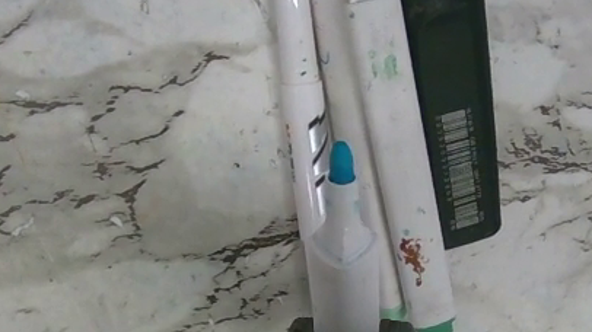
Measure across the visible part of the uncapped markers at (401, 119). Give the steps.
Real size ≈ 1.3 cm
Edges: (367, 126), (420, 116)
Size in pixels = √((420 - 367)² + (126 - 116)²) = 54 px
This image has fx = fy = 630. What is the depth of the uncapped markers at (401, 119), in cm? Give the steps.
Depth = focal length × real size / size in pixels = 630 × 1.3 / 54 = 15.2 cm
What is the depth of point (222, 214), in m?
0.164
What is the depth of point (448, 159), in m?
0.163
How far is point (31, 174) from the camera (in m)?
0.148
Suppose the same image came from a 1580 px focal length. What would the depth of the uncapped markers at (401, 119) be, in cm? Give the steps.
Depth = focal length × real size / size in pixels = 1580 × 1.3 / 54 = 38.0 cm
